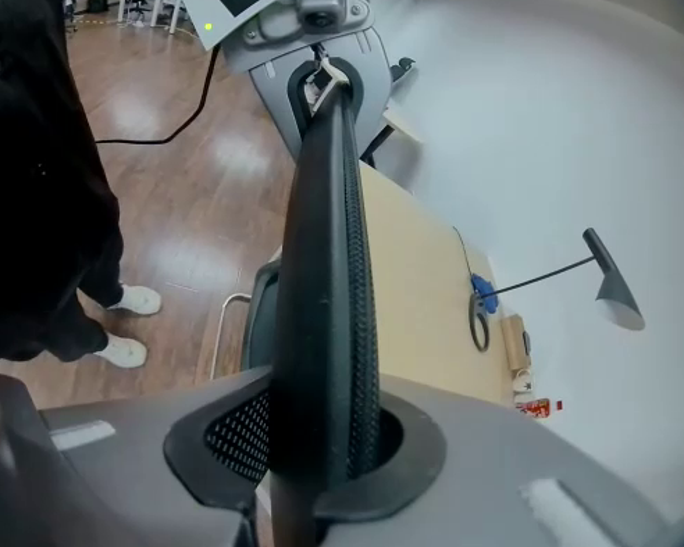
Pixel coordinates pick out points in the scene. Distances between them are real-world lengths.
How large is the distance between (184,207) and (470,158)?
194.9 centimetres

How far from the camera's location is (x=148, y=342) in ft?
2.13

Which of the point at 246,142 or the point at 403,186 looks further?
the point at 403,186

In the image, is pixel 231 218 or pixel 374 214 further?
pixel 231 218

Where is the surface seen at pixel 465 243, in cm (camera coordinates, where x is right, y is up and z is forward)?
(58.1, 13.3, 93.9)

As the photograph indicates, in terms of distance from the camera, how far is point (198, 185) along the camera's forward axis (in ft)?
3.35

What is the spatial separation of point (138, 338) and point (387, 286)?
39.05 inches

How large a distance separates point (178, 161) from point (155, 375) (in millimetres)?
1235

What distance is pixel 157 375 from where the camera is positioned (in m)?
0.63

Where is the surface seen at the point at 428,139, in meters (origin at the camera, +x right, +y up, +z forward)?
(0.851, 1.230, 1.730)

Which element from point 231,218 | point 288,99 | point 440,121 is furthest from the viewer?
point 440,121

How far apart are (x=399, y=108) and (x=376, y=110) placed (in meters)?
2.89

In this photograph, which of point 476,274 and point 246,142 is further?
point 246,142

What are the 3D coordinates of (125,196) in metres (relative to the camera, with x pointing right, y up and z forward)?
(-1.138, 0.407, 0.726)

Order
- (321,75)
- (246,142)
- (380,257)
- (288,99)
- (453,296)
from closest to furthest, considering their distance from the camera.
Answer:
(288,99) → (380,257) → (453,296) → (246,142) → (321,75)

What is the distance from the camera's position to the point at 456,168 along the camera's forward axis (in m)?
1.45

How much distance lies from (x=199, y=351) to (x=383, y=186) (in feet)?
3.26

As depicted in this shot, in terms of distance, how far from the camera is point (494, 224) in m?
1.16

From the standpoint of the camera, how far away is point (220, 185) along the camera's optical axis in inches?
43.97

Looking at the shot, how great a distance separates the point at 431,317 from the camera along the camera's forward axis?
0.52 meters

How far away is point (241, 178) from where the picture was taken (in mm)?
1234

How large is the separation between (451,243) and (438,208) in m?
0.88

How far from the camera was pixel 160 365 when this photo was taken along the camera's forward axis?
653 mm
